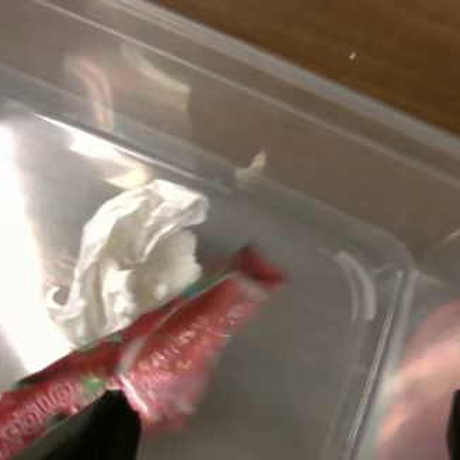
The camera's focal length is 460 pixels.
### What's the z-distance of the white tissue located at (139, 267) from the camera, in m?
0.192 m

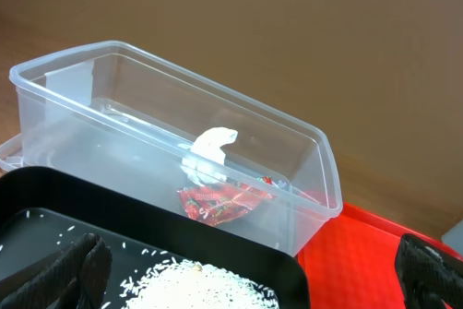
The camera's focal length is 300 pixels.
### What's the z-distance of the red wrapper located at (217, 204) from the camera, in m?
0.276 m

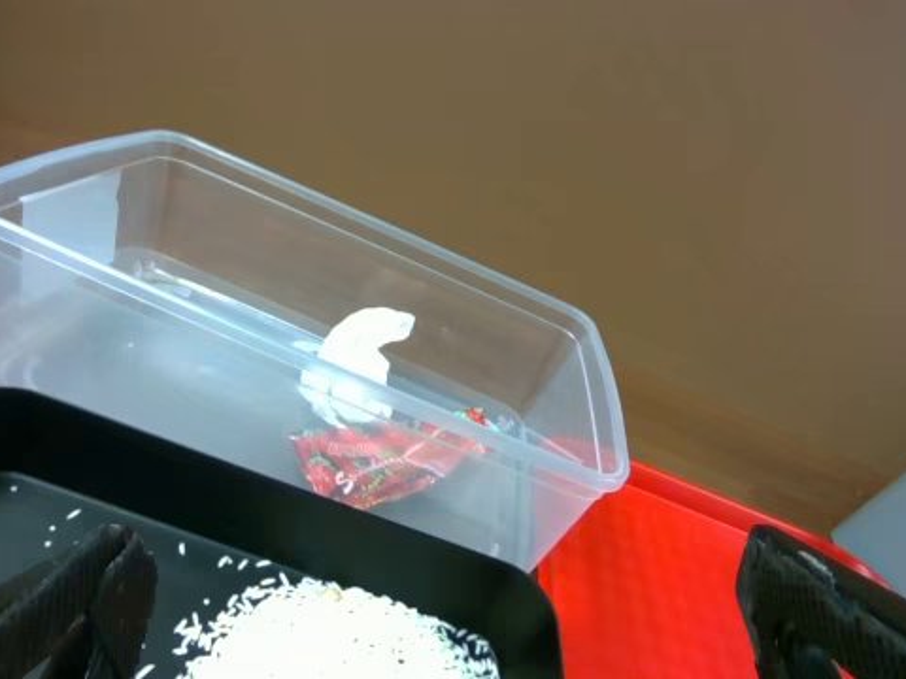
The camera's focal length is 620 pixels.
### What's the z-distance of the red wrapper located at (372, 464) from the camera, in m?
0.276 m

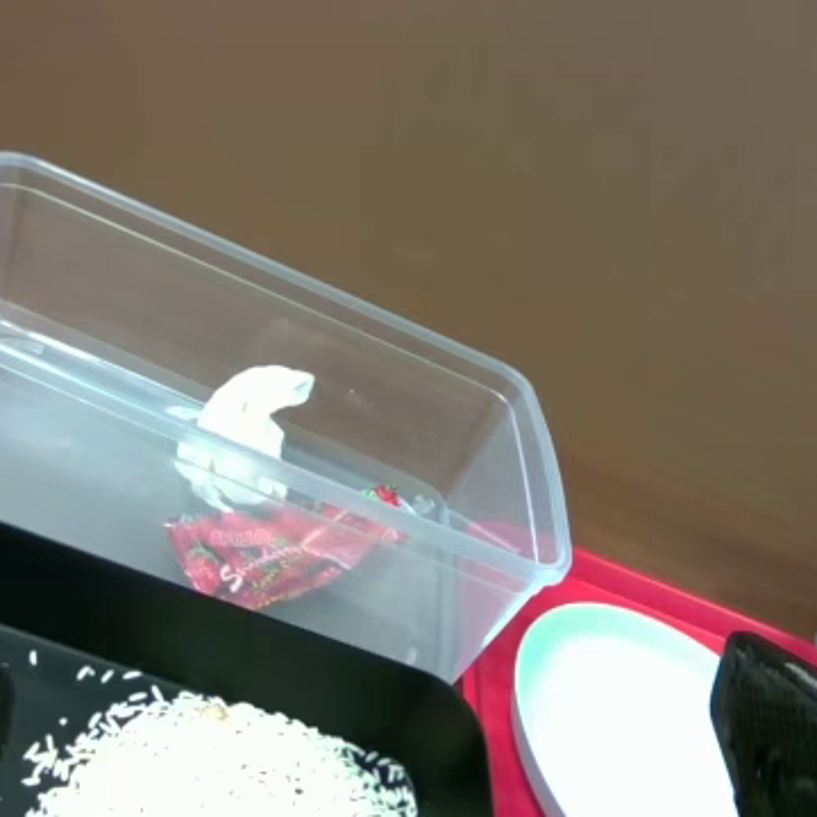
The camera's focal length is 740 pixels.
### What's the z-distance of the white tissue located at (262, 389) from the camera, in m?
0.378 m

